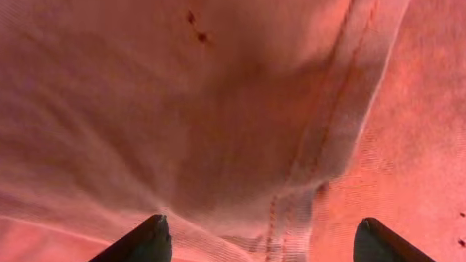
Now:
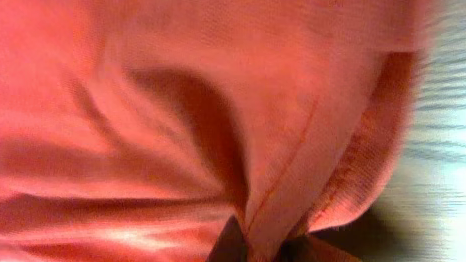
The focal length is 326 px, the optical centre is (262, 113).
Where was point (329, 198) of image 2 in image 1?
out of view
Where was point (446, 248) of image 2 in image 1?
out of view
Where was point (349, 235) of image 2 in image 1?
out of view
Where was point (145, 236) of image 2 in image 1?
out of view
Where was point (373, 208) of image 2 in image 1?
out of view
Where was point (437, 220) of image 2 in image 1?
out of view
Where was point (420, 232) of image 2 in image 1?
out of view
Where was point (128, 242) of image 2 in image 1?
out of view
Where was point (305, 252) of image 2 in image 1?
on the gripper
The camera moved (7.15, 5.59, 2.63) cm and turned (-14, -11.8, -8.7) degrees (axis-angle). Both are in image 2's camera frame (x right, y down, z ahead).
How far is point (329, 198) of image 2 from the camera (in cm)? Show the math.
In image 1: out of view, so can't triangulate
Depth by eye ~ 10.9 cm
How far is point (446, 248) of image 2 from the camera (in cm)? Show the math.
In image 1: out of view, so can't triangulate
Depth by eye ~ 11.1 cm
